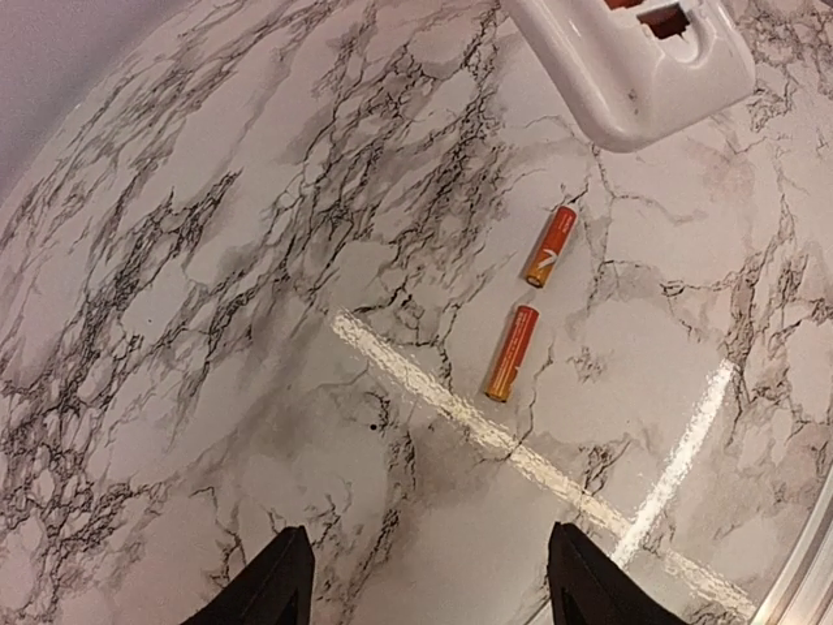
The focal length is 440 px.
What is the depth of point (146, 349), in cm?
22.6
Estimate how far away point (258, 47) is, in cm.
30.7
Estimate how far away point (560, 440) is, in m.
0.180
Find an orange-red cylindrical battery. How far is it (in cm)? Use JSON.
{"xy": [516, 344], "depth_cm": 18.9}
